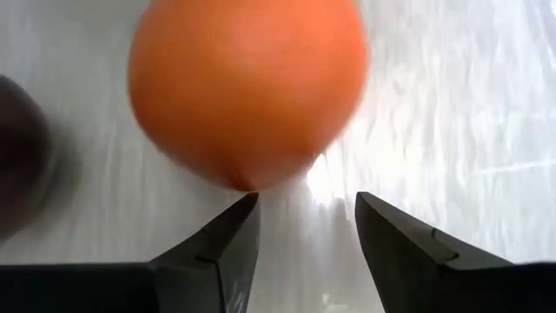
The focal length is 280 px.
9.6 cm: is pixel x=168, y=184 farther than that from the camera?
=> Yes.
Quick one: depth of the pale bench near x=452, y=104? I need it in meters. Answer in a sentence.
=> The pale bench near x=452, y=104 is at a depth of 0.139 m.
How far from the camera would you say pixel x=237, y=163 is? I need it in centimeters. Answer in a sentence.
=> The distance from the camera to pixel x=237, y=163 is 8.7 cm.
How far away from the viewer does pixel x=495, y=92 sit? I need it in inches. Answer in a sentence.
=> Measured from the camera, pixel x=495, y=92 is 5.6 in away.
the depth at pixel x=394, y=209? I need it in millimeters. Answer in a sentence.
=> Looking through the camera, pixel x=394, y=209 is about 88 mm away.
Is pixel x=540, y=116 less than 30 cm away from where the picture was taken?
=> Yes.
